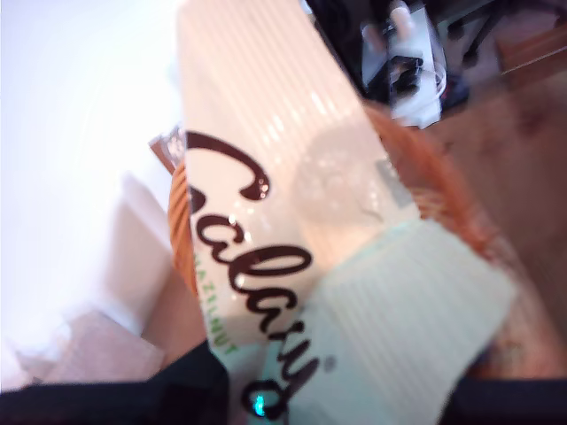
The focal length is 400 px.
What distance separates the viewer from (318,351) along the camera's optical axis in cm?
7.1

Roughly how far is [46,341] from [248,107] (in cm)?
58.0

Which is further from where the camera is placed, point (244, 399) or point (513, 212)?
point (513, 212)

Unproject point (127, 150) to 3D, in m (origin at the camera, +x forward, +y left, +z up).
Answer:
(0.724, 0.293, 0.121)

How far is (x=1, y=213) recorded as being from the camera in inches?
21.02

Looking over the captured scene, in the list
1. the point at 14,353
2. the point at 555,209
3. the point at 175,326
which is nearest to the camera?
the point at 555,209

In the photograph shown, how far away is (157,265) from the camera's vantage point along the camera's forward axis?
2.322 feet

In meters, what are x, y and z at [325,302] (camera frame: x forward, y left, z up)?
(0.074, -0.007, -0.016)

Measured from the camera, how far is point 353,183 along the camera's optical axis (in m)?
0.073

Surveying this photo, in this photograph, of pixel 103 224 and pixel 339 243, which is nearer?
pixel 339 243

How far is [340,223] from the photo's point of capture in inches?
2.92

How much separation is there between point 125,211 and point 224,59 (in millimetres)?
680

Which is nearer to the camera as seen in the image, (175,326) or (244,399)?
(244,399)

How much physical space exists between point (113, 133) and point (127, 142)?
0.028 m

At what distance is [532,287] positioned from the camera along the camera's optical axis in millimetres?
288

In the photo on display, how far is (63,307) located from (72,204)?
158 mm

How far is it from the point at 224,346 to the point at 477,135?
399mm

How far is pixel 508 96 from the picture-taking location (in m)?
0.410

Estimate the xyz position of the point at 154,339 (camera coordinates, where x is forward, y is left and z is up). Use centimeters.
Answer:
(65.2, 21.9, -19.8)

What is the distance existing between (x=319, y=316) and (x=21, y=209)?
0.612 metres

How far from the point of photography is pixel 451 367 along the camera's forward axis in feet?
0.195

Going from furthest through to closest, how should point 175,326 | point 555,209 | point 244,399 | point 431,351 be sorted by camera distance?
1. point 175,326
2. point 555,209
3. point 244,399
4. point 431,351

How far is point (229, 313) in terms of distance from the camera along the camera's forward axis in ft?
0.256
